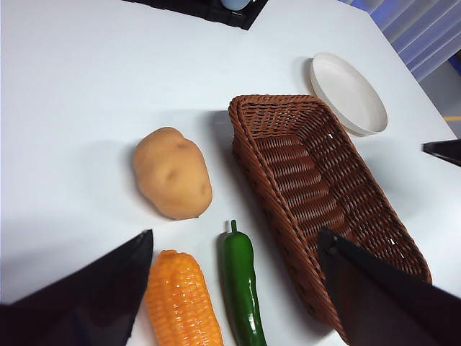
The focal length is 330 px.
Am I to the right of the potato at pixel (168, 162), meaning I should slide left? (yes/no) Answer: Yes.
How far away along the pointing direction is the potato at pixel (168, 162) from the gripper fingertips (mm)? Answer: Approx. 161 millimeters.
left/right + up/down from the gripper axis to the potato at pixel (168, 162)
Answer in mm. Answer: 60 millimeters left / 21 millimeters down.
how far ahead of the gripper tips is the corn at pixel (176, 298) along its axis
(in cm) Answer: Approx. 8.3 centimeters.
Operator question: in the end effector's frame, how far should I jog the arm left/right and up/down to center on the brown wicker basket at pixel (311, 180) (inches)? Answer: 4.2 inches right / 3.9 inches down.
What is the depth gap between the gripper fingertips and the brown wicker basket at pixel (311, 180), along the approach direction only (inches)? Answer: Approx. 12.2 inches.
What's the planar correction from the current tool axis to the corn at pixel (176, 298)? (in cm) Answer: 4.4 centimeters left / 10.3 centimeters down.
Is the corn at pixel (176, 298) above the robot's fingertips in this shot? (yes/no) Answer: No.
